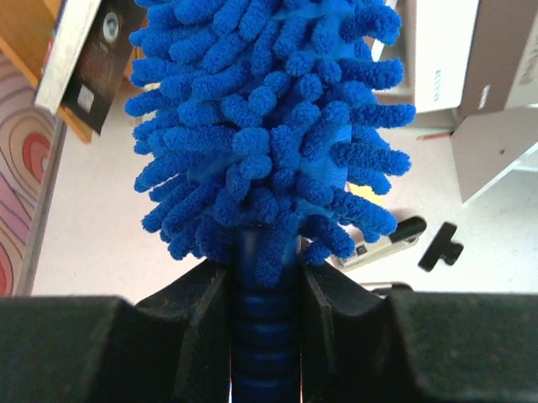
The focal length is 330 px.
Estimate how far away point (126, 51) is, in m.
0.431
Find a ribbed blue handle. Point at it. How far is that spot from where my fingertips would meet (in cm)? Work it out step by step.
Where the fingertips would meet: at (265, 240), depth ≈ 14.9 cm
Ribbed blue handle: at (266, 348), depth ≈ 10.3 cm
Forward = object depth − fingertip depth = 10.3 − 14.9 = -4.6 cm
Right of the fingertips ≈ 0.1 cm
Down from the fingertips ≈ 2.8 cm
Straight-line distance = √(forward² + right² + down²) = √((-4.6)² + 0.1² + 2.8²) = 5.4 cm
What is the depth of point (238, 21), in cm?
10.4
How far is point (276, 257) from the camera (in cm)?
10.1
